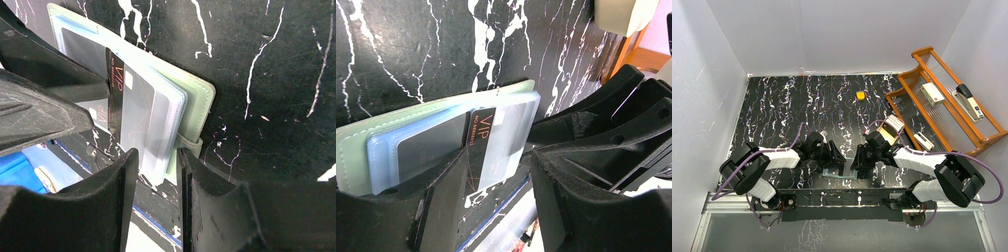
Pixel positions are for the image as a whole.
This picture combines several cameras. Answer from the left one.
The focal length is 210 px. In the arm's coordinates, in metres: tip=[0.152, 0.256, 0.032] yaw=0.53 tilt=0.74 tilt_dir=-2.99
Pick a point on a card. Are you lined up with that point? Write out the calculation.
Card: at (116, 87)
Where the gripper would land if lowered straight down: (158, 150)
Error right in the picture: about -0.048 m
Error up in the picture: about 0.033 m
Picture right, in the arm's axes = (cos(yaw), sin(yaw)) = (cos(0.53), sin(0.53)) = (0.863, 0.506)
Picture up, in the arm's axes = (-sin(yaw), cos(yaw)) = (-0.506, 0.863)
Move = error right * picture right + error up * picture up = -0.048 * (0.863, 0.506) + 0.033 * (-0.506, 0.863) = (-0.058, 0.004) m
New position = tip + move = (0.152, 0.256) + (-0.058, 0.004) = (0.094, 0.260) m
Distance to move = sqrt((-0.058)^2 + 0.004^2) = 0.058 m
Lined up (within 0.02 m)? 0.058 >= 0.02, so no
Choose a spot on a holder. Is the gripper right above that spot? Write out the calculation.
Holder: at (200, 99)
Where the gripper would land if lowered straight down: (158, 150)
Error right in the picture: about 0.022 m
Error up in the picture: about 0.044 m
Picture right, in the arm's axes = (cos(yaw), sin(yaw)) = (cos(0.53), sin(0.53)) = (0.863, 0.506)
Picture up, in the arm's axes = (-sin(yaw), cos(yaw)) = (-0.506, 0.863)
Move = error right * picture right + error up * picture up = 0.022 * (0.863, 0.506) + 0.044 * (-0.506, 0.863) = (-0.003, 0.049) m
New position = tip + move = (0.152, 0.256) + (-0.003, 0.049) = (0.149, 0.305) m
Distance to move = sqrt((-0.003)^2 + 0.049^2) = 0.049 m
Lined up (within 0.02 m)? 0.049 >= 0.02, so no
